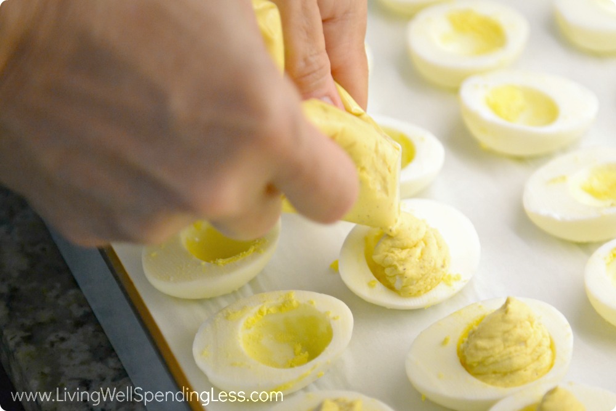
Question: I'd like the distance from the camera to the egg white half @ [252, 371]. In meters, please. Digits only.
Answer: 0.35

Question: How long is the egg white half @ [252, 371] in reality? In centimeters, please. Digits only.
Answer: 5

